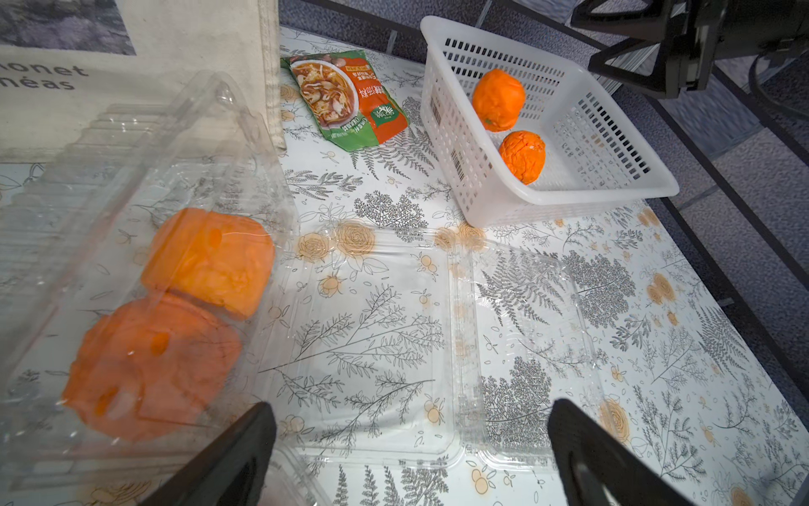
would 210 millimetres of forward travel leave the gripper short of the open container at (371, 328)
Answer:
no
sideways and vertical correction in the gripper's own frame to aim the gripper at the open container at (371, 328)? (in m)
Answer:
left by 0.032; down by 0.079
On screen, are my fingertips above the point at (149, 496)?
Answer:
yes
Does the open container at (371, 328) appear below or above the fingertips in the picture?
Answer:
above
